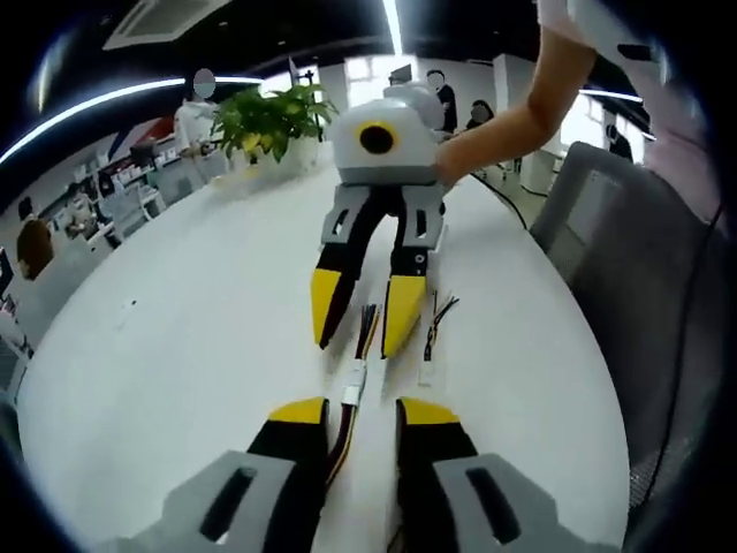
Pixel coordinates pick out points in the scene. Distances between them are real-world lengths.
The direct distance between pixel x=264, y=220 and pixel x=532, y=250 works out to 44.1 cm.
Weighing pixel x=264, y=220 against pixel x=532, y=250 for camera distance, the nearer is pixel x=532, y=250.
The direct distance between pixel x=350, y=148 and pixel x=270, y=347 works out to 16.8 cm.
